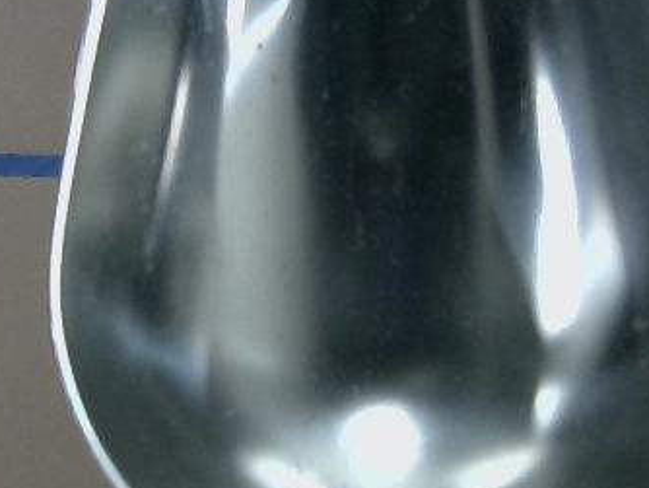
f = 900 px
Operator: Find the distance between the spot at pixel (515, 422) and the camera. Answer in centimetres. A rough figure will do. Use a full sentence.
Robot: The spot at pixel (515, 422) is at a depth of 11 cm.
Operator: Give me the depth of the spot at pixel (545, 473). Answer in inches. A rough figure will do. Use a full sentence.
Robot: The spot at pixel (545, 473) lies at roughly 4 in from the camera.
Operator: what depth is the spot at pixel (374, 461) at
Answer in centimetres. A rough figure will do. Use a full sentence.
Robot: From the lens, the spot at pixel (374, 461) is about 11 cm away.
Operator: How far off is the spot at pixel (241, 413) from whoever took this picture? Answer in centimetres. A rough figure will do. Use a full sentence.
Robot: The camera sees the spot at pixel (241, 413) at a depth of 11 cm.
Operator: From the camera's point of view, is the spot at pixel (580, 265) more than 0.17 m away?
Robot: no
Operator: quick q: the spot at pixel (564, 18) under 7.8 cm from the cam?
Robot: no
